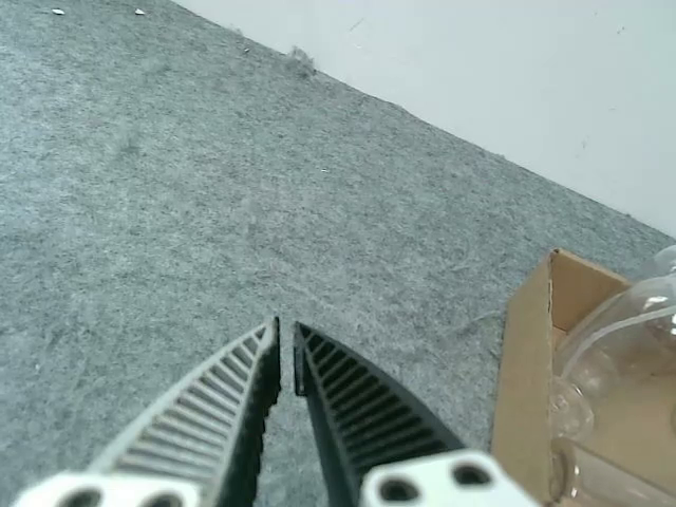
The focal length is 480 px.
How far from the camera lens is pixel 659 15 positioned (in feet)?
1.109

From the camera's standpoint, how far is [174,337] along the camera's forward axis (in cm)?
21.3

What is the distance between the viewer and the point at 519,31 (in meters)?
0.384

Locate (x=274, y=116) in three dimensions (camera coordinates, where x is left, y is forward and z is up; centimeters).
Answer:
(4.3, 33.0, 9.7)

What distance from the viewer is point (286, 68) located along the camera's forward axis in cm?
37.1

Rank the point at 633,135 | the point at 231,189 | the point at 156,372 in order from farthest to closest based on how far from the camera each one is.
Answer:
the point at 633,135 > the point at 231,189 > the point at 156,372

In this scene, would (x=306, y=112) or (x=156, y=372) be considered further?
(x=306, y=112)

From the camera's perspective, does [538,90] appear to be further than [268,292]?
Yes

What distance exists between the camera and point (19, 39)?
12.46 inches

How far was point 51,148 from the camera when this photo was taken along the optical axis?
0.265 m

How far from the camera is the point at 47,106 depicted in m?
0.284

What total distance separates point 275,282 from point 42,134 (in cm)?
15.9

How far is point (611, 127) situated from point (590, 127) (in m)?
0.015

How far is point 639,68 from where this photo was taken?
363 mm

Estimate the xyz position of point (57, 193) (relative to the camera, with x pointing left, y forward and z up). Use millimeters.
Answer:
(144, 247, 33)

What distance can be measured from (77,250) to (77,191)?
0.040m

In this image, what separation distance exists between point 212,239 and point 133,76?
0.149 m

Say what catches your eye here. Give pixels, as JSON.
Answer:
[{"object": "box", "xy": [528, 360]}, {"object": "bottle", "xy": [623, 370]}]
